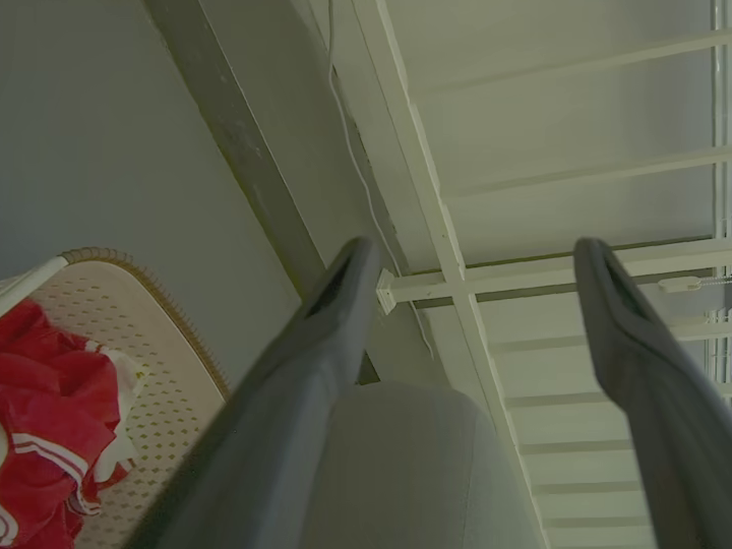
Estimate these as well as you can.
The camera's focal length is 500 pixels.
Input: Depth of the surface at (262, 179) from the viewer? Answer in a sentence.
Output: The surface at (262, 179) sits 0.739 m from the camera.
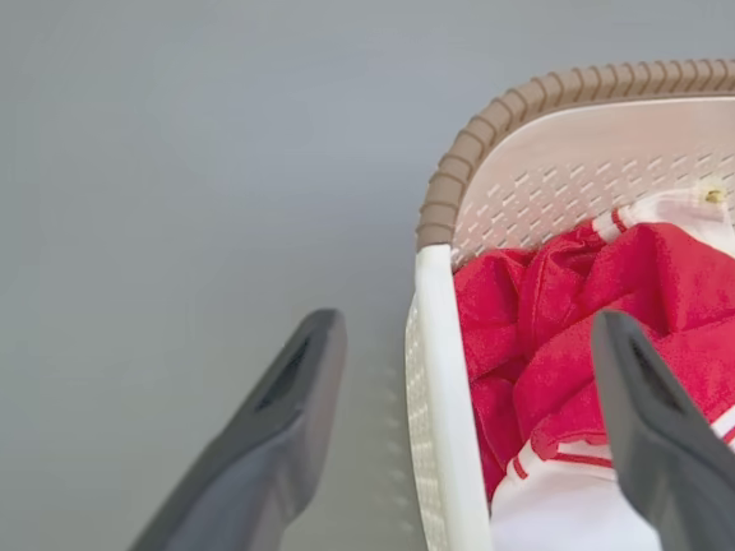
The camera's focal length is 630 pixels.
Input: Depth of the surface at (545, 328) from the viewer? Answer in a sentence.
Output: The surface at (545, 328) sits 0.257 m from the camera.
